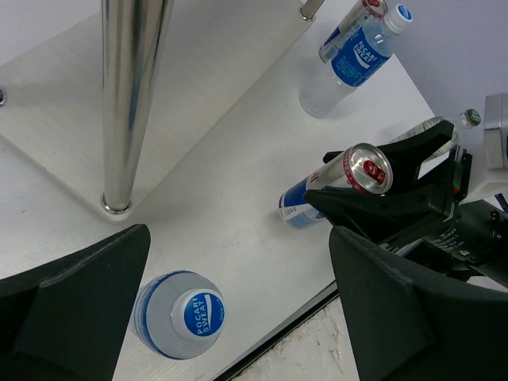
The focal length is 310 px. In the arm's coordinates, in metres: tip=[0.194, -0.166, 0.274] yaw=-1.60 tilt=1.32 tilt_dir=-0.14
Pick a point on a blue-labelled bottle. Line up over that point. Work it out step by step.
Blue-labelled bottle: at (182, 316)
Going straight down, the gripper lands at: (190, 267)
Offset right in the image ≈ -0.012 m
Offset up in the image ≈ -0.037 m
Image right, in the arm's axes = (cos(yaw), sin(yaw)) = (cos(-1.60), sin(-1.60)) = (-0.029, -1.000)
Image up, in the arm's axes = (-sin(yaw), cos(yaw)) = (1.000, -0.029)
Move = offset right × image right + offset up × image up = -0.012 × (-0.029, -1.000) + (-0.037) × (1.000, -0.029) = (-0.037, 0.013) m
New position = tip + move = (0.194, -0.166) + (-0.037, 0.013) = (0.157, -0.153) m
Distance to move = √((-0.037)² + 0.013²) = 0.039 m
Lined up to begin with (within 0.02 m)? 0.039 ≥ 0.02, so no
